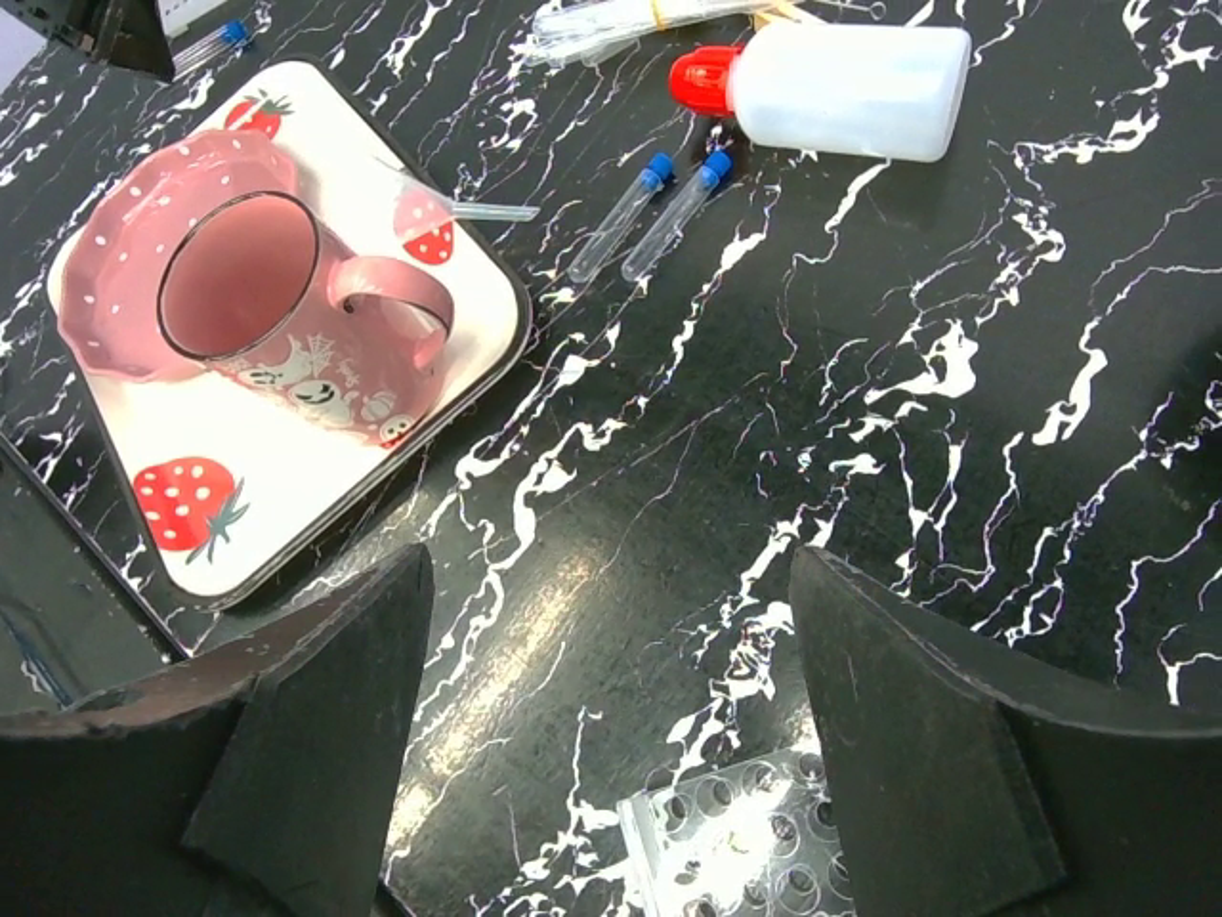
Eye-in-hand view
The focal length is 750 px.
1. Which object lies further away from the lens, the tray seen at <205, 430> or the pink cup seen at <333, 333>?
tray
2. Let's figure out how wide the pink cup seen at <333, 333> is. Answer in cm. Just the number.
7.6
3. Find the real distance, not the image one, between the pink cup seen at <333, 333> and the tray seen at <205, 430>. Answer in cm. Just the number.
19.0
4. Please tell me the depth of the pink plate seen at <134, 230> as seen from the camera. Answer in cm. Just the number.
53.7
